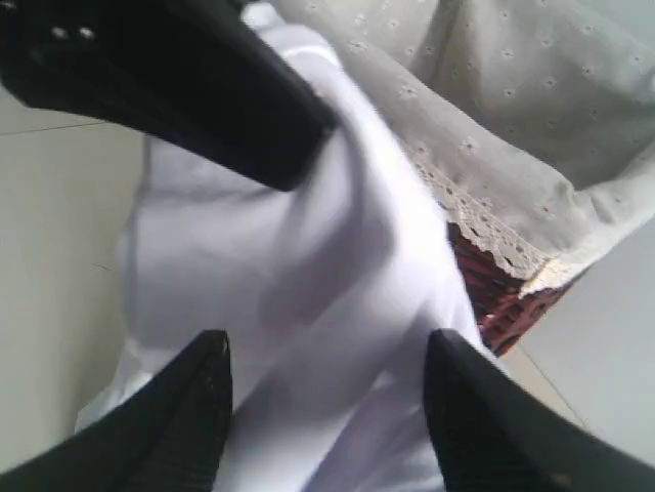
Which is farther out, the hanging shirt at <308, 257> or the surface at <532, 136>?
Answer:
The surface at <532, 136>.
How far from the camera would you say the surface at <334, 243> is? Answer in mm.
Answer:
138mm.
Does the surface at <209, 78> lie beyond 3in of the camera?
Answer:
Yes.
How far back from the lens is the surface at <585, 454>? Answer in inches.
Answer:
2.7in.
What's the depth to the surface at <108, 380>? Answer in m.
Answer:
0.487m.
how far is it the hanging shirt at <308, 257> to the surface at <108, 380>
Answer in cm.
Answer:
42.4cm.
